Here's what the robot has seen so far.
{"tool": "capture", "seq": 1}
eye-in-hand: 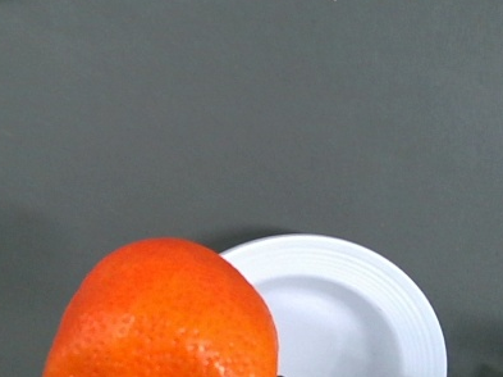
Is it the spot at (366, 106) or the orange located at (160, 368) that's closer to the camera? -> The orange located at (160, 368).
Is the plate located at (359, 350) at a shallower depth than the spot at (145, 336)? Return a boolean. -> False
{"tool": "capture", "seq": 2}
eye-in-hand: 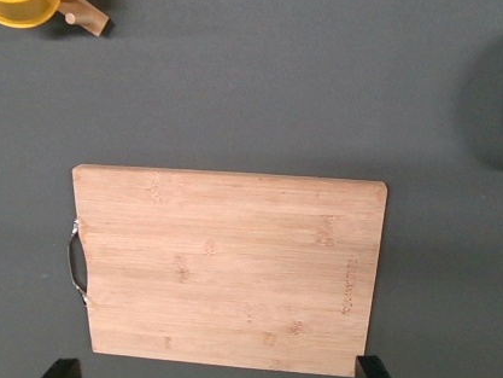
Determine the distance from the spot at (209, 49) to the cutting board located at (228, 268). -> 0.232 metres.
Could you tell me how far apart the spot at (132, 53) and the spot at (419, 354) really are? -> 0.460 metres.
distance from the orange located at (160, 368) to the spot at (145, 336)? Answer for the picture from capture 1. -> 0.008 metres.
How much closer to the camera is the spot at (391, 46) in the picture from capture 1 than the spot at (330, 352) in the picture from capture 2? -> 0.181 metres.
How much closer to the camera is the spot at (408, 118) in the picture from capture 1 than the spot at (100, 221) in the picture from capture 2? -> 0.150 metres.
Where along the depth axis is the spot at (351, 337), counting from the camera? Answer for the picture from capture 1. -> 0.368 metres.
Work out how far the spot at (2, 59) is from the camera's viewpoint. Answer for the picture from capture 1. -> 0.331 metres.
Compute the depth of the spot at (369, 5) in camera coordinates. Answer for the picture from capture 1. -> 0.352 metres.
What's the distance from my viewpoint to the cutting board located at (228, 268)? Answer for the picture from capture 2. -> 0.517 metres.
